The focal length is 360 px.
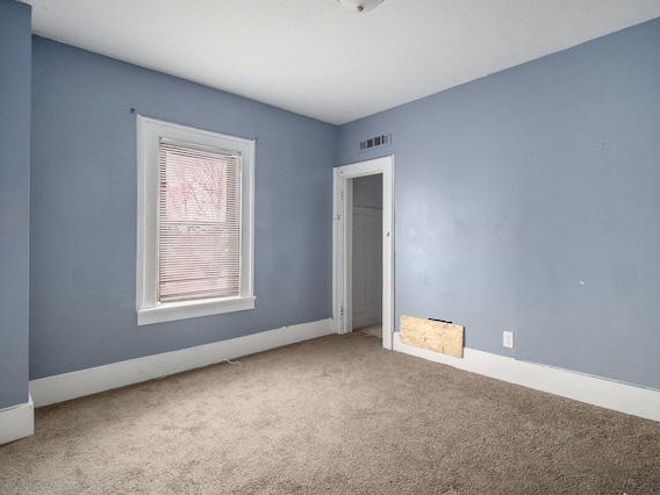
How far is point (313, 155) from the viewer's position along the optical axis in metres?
4.54

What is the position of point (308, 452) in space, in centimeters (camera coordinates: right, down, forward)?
(-12, 118, 207)

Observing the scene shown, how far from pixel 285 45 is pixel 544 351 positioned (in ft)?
10.6

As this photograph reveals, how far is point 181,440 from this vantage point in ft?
7.23

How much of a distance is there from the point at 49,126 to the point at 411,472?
3.40 meters

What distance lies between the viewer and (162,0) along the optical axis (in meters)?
2.28

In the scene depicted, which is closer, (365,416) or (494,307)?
(365,416)

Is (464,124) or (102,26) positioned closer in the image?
(102,26)

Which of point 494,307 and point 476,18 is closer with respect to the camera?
point 476,18

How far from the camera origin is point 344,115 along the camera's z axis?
4420 millimetres

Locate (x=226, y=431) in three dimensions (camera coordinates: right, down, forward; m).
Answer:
(-0.67, 1.18, 2.31)

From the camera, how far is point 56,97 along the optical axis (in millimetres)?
2755

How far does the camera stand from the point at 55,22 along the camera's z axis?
2.53 meters

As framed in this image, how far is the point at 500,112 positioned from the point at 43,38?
12.3 ft

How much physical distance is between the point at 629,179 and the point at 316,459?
2824mm

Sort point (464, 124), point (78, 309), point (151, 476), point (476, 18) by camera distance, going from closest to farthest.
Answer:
point (151, 476)
point (476, 18)
point (78, 309)
point (464, 124)

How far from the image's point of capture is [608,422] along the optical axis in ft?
7.84

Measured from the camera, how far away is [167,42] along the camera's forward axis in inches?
109

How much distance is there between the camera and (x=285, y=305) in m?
4.25

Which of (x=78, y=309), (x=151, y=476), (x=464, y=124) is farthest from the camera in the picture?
(x=464, y=124)

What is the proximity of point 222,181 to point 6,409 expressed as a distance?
2399 millimetres

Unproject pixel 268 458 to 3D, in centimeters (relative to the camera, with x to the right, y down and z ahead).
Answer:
(-34, 118, 202)

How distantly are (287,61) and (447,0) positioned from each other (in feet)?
4.46
